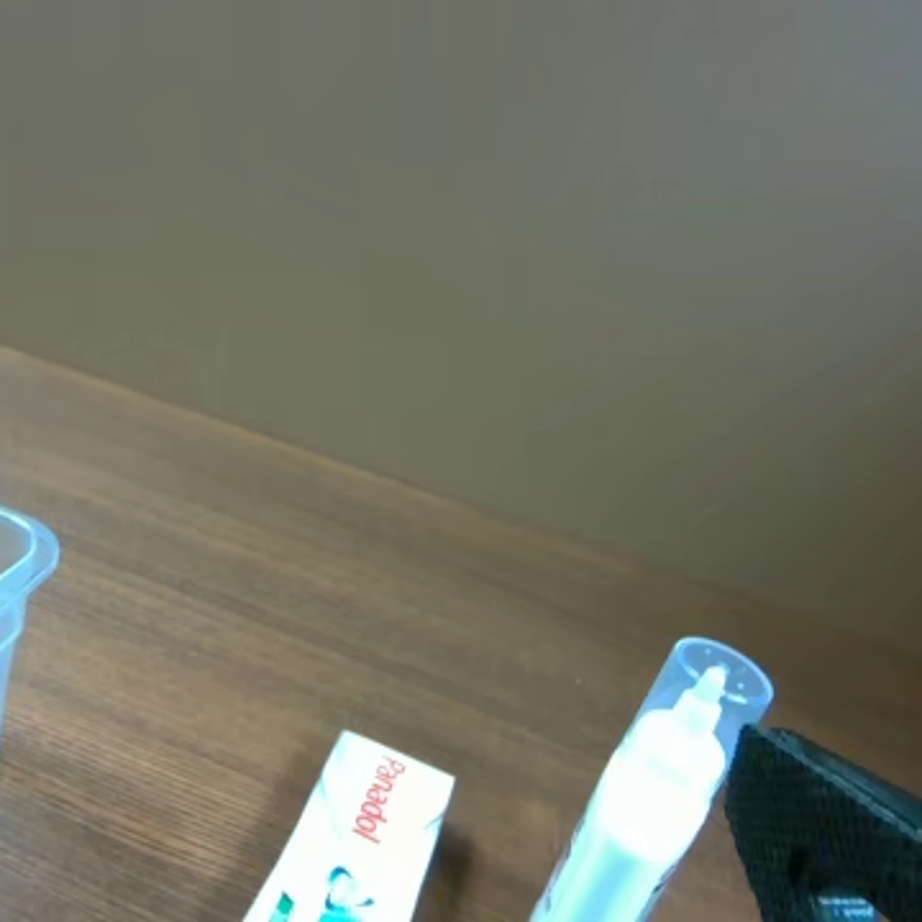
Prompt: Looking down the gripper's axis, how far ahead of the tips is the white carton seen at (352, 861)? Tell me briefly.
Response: It's 5.1 inches.

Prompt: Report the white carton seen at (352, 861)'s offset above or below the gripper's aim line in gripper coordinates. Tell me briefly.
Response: Shift 6.9 inches down.

